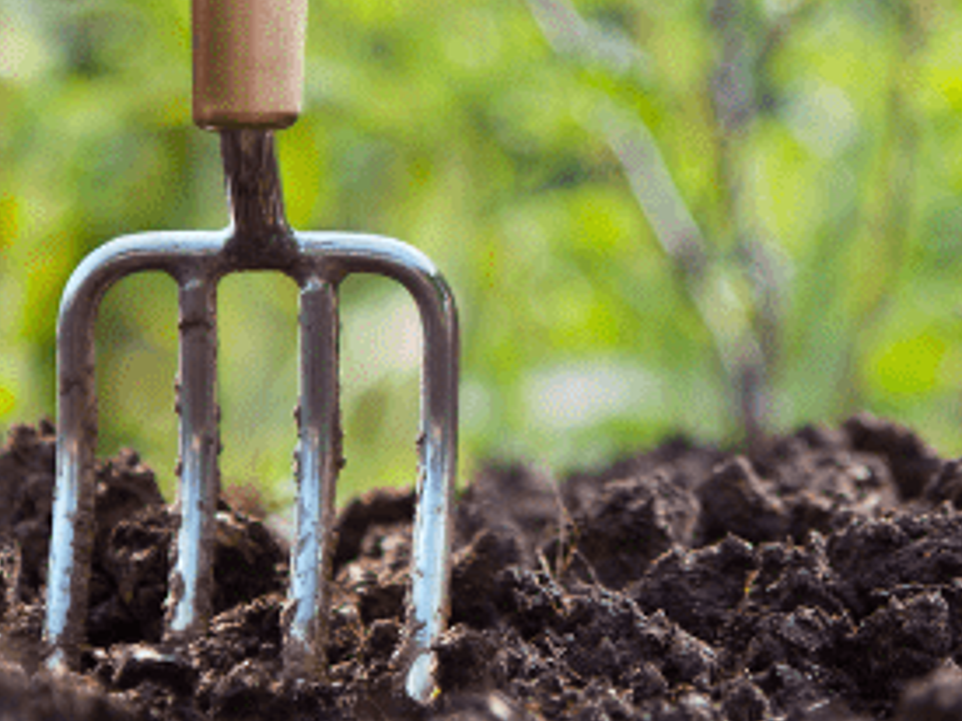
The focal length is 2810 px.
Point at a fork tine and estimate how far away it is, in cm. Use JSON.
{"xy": [313, 467], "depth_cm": 46.7}
